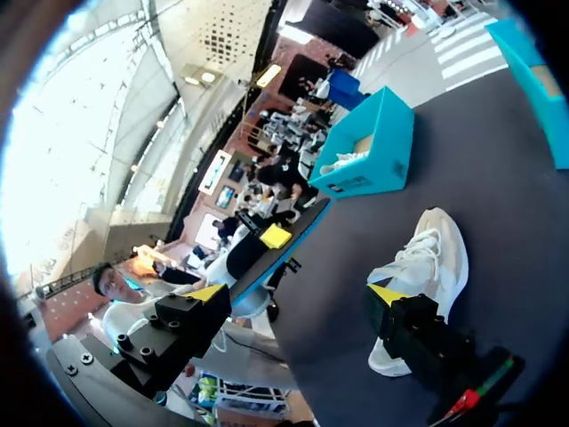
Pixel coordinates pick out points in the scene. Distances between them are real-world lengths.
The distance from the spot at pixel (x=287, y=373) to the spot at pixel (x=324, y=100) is 6.03m.
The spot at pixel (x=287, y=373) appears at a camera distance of 0.74m.
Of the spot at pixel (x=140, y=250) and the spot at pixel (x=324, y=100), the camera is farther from the spot at pixel (x=324, y=100).
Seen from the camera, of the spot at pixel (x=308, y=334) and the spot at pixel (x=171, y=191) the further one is the spot at pixel (x=171, y=191).
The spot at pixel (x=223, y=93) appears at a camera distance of 5.25m.
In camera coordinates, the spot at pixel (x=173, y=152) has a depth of 5.11m.
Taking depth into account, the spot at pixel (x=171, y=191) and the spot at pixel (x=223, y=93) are 4.05m apart.
